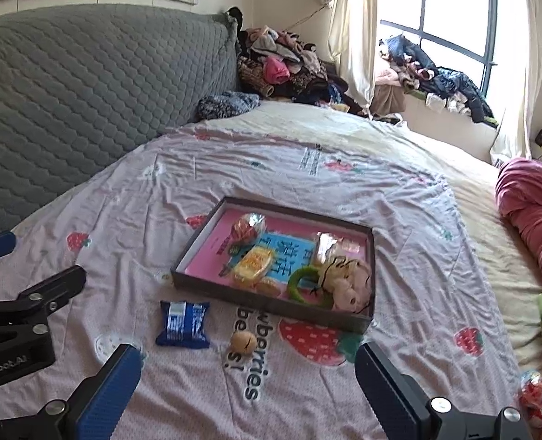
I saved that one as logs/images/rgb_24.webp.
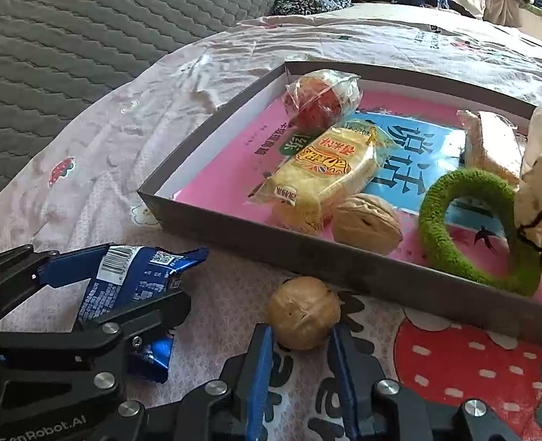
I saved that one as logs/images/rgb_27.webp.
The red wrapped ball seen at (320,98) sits 0.197 m from the camera.
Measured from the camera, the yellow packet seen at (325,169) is 0.160 m away.
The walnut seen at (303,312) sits 0.118 m from the camera.
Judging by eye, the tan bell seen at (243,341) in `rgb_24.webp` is 0.324 m from the camera.
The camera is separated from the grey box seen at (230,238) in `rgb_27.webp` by 0.161 m.
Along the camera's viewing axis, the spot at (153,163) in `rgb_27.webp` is 0.265 m out.
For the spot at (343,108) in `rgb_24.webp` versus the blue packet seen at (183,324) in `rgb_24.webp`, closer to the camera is the blue packet seen at (183,324) in `rgb_24.webp`.
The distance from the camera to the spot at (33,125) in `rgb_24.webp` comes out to 0.529 m.
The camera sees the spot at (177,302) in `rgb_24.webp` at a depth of 0.395 m.
